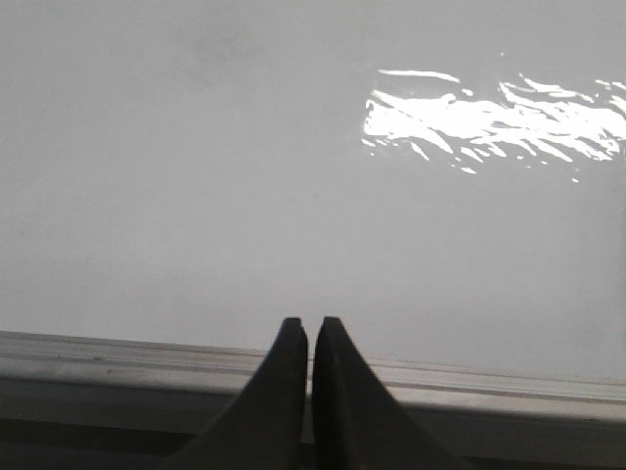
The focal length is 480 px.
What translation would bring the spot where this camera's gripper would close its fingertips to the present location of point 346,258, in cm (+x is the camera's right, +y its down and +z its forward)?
(1.6, -1.2, 11.4)

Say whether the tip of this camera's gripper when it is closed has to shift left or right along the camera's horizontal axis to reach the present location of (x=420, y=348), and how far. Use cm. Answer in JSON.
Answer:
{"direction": "right", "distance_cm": 4.9}

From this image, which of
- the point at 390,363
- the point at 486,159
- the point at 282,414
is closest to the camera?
the point at 282,414

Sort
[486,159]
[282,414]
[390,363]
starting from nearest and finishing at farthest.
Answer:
[282,414] < [390,363] < [486,159]

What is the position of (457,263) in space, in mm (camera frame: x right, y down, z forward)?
(68, 23, 230)

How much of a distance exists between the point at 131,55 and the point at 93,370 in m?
0.157

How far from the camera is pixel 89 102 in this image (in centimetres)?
24.8

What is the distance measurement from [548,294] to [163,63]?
22.2 centimetres

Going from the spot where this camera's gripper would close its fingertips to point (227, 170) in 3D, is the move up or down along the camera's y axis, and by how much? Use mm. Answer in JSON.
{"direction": "up", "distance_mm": 55}

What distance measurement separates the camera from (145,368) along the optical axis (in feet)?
0.711

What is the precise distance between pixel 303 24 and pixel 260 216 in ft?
0.352

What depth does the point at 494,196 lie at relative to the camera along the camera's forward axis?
9.36 inches

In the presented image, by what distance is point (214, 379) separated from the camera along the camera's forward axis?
215 millimetres

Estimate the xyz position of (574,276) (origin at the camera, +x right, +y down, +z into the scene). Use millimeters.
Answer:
(123, 29, 229)

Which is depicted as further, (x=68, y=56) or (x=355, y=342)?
(x=68, y=56)

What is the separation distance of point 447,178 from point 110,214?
166mm

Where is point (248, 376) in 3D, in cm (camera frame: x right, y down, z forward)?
(-2.9, 7.2, 21.6)

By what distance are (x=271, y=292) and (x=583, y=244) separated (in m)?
0.150

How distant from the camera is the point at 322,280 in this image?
8.99 inches

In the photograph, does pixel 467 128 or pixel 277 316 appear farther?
pixel 467 128

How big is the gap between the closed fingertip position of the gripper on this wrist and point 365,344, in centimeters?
11.1

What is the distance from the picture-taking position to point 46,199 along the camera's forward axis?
0.237m

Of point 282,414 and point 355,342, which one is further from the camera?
point 355,342

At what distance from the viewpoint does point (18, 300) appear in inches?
8.87

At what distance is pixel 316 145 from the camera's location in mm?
244

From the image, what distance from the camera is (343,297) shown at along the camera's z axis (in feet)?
0.743

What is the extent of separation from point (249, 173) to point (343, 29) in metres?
0.094
